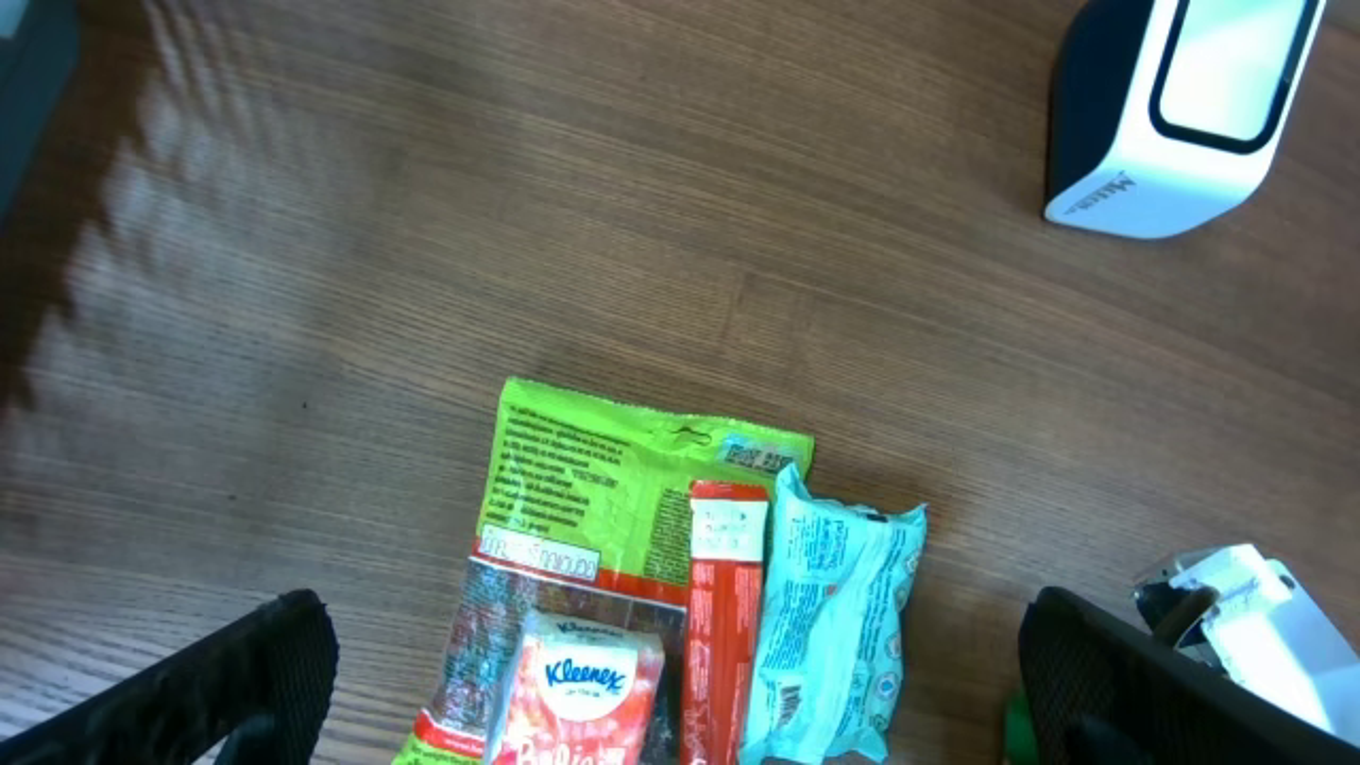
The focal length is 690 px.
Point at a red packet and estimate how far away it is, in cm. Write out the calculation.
Location: (729, 506)
Opposite edges: (690, 622), (758, 625)
Span in the image = √((758 - 690)² + (625 - 622)²) = 68 px
Physical span ≈ 2.8 cm
Depth = focal length × physical span / span in the image = 690 × 2.8 / 68 = 28.4 cm
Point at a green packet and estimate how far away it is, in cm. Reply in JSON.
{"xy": [598, 460], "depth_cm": 28.6}
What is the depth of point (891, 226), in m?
0.351
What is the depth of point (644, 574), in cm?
28.3
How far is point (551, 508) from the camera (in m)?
0.278
